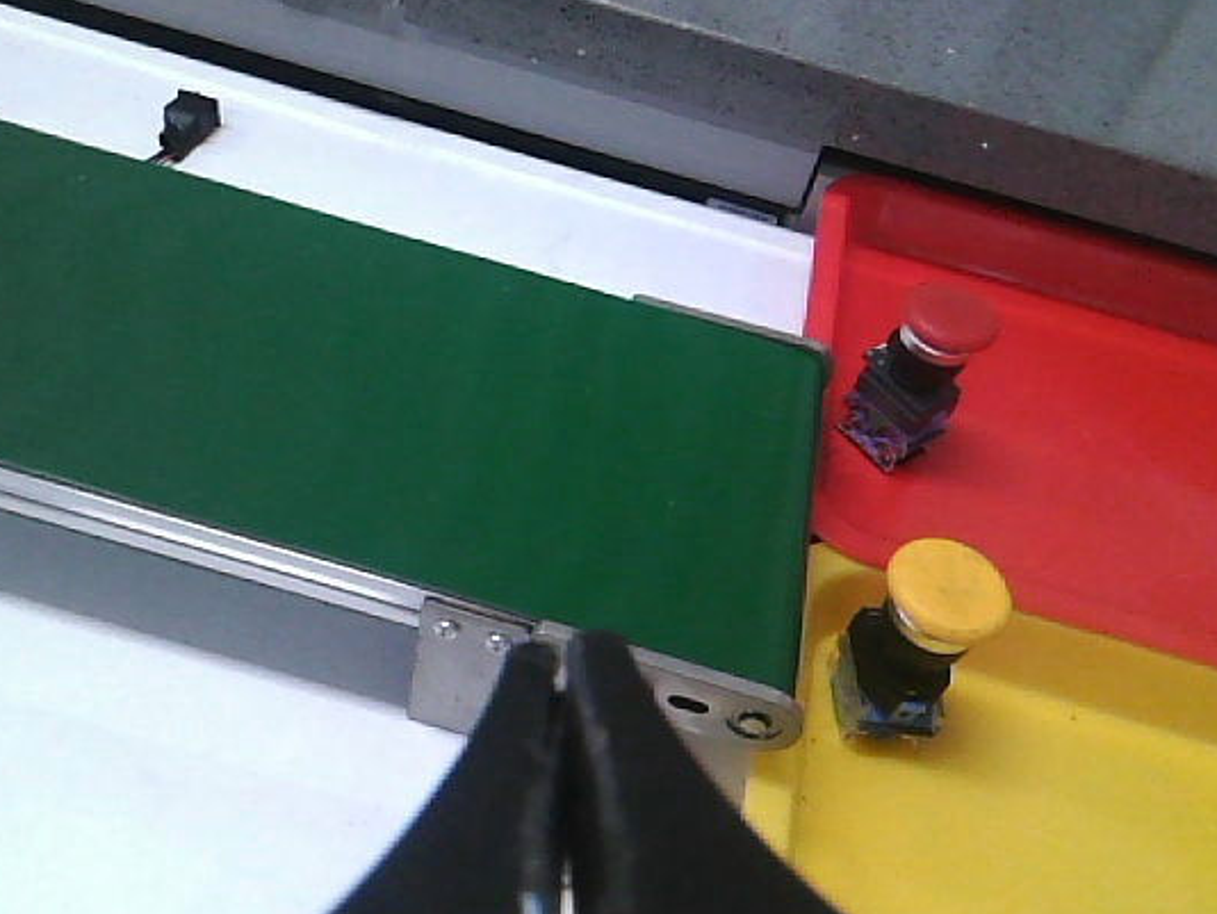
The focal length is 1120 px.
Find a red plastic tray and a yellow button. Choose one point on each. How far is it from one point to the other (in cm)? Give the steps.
Red plastic tray: at (1117, 457), depth ≈ 50.5 cm
Yellow button: at (949, 593), depth ≈ 34.2 cm
Offset across the image ≈ 13.6 cm
Depth offset = 50.5 - 34.2 = 16.3 cm
Distance = √(offset across the image² + depth offset²) = √(13.6² + 16.3²) = 21.2 cm
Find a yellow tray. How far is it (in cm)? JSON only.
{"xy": [1092, 833], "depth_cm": 37.8}
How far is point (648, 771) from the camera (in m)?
0.085
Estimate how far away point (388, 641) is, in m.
0.388
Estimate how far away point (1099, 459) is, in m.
0.502
